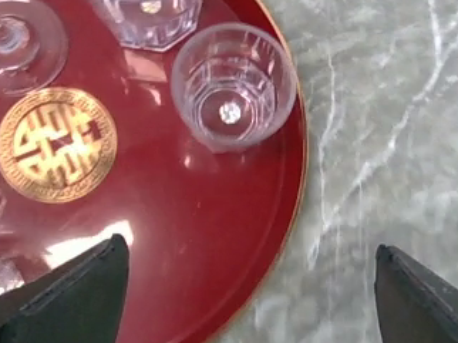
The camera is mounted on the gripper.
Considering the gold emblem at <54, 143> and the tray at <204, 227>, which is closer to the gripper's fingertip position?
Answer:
tray
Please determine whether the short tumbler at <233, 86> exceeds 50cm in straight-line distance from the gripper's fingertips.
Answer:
nope
